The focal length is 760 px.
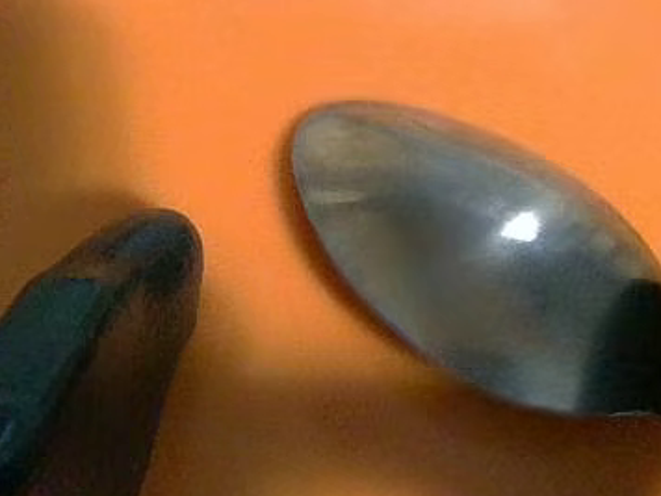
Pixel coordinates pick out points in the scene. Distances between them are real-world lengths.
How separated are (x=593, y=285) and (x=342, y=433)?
0.127ft

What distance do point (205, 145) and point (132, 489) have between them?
2.17 inches

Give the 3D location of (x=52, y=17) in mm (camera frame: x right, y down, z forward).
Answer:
(-46, -38, 124)

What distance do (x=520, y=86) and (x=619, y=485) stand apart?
69 mm

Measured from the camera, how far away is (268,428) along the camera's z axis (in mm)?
96

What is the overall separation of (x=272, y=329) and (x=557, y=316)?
0.038 m

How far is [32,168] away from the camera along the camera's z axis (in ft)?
0.368

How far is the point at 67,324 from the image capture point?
69mm

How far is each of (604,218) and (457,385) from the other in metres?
0.034

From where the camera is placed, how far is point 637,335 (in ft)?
0.317

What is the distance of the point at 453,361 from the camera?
96mm

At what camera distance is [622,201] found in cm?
12.2

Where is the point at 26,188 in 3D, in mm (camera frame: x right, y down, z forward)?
(-44, -9, 110)

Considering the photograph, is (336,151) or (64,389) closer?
(64,389)

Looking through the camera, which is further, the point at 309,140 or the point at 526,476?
the point at 309,140

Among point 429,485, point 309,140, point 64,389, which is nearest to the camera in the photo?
point 64,389

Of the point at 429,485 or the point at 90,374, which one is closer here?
the point at 90,374

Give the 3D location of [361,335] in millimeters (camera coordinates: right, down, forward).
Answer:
(4, 12, 102)

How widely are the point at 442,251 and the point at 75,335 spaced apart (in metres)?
0.051

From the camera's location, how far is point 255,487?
9.2cm

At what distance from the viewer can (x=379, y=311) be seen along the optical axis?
0.328 feet

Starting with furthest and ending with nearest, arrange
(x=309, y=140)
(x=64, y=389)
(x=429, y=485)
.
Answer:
1. (x=309, y=140)
2. (x=429, y=485)
3. (x=64, y=389)

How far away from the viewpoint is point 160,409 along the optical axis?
88mm
